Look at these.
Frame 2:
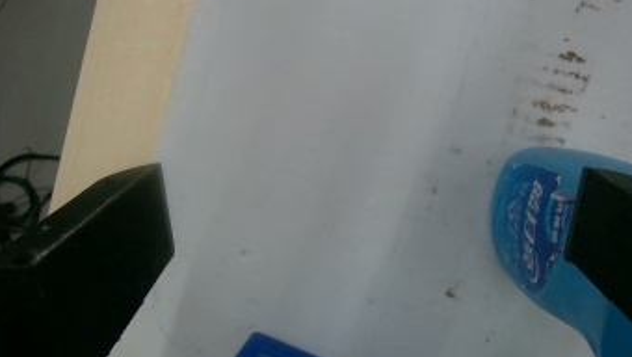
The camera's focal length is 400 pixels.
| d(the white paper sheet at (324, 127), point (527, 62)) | 144 millimeters |
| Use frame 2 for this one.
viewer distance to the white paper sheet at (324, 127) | 291 millimeters |
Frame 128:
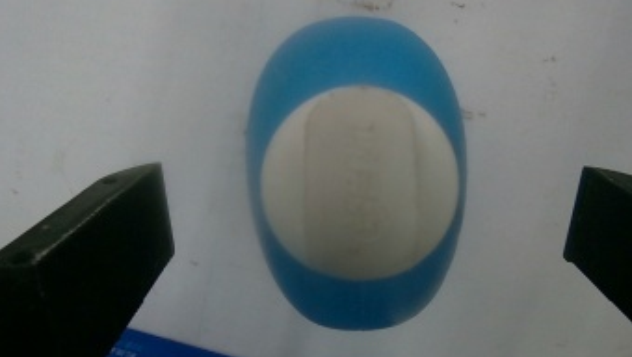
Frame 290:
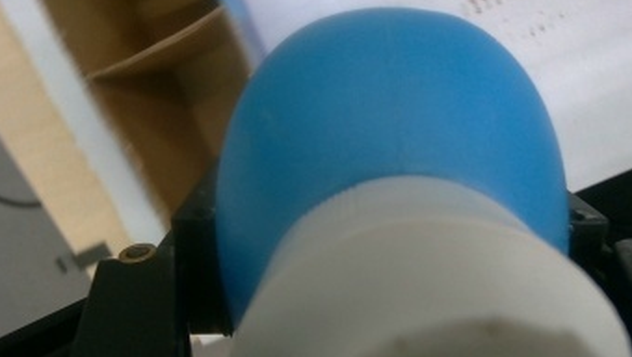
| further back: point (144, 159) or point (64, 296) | point (64, 296) |
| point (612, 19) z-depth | 391 millimeters |
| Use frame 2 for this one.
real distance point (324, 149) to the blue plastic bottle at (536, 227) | 149 millimeters |
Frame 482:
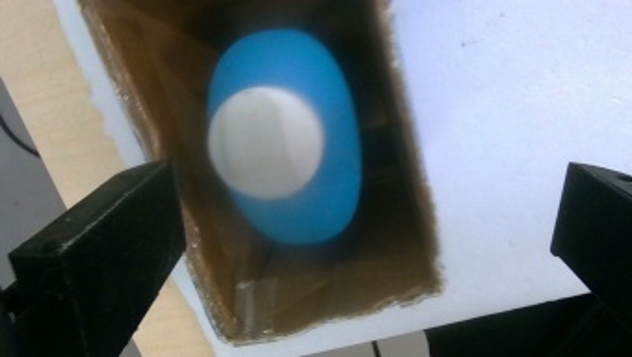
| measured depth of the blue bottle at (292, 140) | 113 millimeters |
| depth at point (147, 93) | 155 millimeters |
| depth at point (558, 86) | 279 millimeters |
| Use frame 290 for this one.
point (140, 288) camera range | 79 millimeters |
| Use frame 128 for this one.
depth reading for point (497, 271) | 256 millimeters |
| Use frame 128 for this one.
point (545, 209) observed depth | 248 millimeters |
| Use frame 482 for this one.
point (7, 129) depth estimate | 1071 millimeters |
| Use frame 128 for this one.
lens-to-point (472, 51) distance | 236 millimeters |
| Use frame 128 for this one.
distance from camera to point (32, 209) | 274 millimeters |
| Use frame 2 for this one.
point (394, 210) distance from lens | 289 millimeters |
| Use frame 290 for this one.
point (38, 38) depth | 402 millimeters |
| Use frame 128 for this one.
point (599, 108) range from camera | 236 millimeters |
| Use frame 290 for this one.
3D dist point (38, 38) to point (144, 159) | 240 millimeters |
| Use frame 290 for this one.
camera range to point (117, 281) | 80 millimeters |
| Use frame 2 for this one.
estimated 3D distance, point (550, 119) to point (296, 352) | 246 millimeters |
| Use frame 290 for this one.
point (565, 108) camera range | 414 millimeters |
